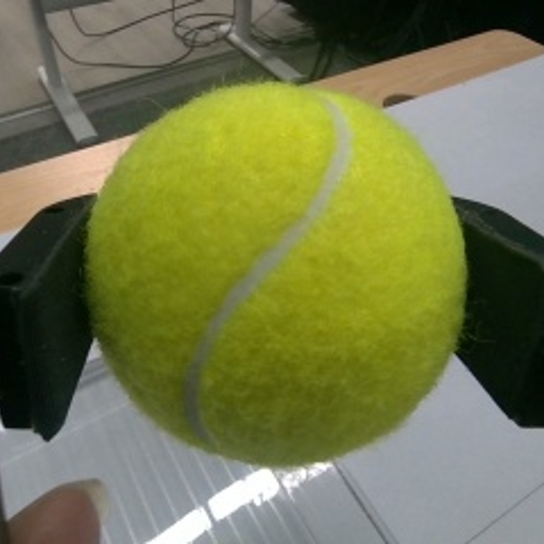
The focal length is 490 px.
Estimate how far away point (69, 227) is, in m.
0.093
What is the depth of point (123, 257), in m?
0.083
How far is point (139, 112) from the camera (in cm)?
177.1
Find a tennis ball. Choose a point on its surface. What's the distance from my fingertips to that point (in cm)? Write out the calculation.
Where the fingertips would meet: pixel (255, 251), depth ≈ 10.8 cm
Tennis ball: pixel (277, 268), depth ≈ 7.3 cm
Ahead = object depth - fingertip depth = 7.3 - 10.8 = -3.5 cm
Right of the fingertips ≈ 0.2 cm
Down from the fingertips ≈ 0.4 cm
Distance = √(ahead² + right² + down²) = √((-3.5)² + 0.2² + 0.4²) = 3.5 cm
